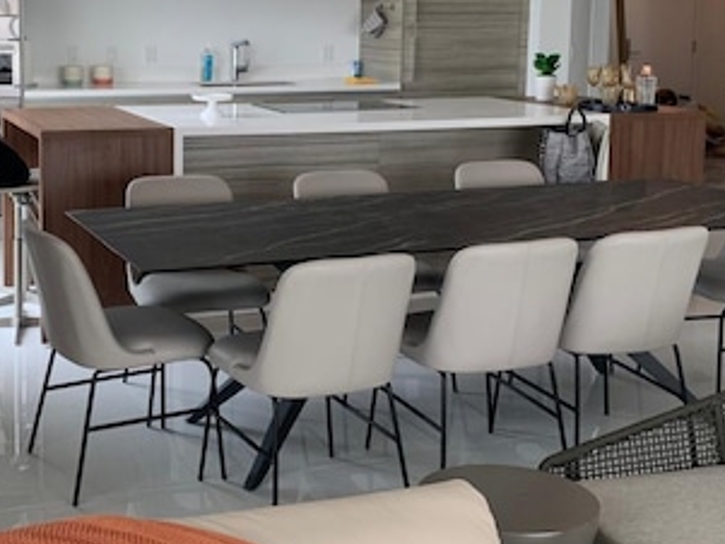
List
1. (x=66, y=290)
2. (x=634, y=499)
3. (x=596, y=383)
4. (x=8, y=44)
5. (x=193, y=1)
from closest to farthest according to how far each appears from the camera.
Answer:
1. (x=634, y=499)
2. (x=66, y=290)
3. (x=596, y=383)
4. (x=8, y=44)
5. (x=193, y=1)

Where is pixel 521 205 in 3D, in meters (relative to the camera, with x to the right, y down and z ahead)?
(0.60, -0.26, 4.58)

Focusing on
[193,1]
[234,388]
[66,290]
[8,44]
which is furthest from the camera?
[193,1]

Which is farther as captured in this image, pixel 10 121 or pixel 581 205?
pixel 10 121

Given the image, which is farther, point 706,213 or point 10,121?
point 10,121

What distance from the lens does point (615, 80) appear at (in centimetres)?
665

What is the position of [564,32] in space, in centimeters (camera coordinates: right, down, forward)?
(145, -173, 859)

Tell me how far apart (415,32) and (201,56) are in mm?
1538

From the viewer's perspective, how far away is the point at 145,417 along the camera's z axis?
13.6ft

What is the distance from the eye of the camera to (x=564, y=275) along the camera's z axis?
3708mm

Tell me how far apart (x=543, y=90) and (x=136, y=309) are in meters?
3.69

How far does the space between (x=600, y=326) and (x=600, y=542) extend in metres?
1.46

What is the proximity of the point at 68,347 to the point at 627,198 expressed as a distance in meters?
2.38

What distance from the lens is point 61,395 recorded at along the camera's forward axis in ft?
15.0

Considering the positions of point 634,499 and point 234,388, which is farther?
point 234,388

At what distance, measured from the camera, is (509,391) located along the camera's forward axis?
4.93m

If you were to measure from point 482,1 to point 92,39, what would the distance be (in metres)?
2.76

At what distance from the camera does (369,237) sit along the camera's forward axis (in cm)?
386

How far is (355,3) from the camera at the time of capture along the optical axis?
8.73m

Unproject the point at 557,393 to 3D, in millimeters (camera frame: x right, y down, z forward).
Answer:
(725, 450, 4636)

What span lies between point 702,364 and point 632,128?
62.4 inches

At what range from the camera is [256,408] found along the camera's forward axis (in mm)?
4570

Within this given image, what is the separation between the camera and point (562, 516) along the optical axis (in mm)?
2410
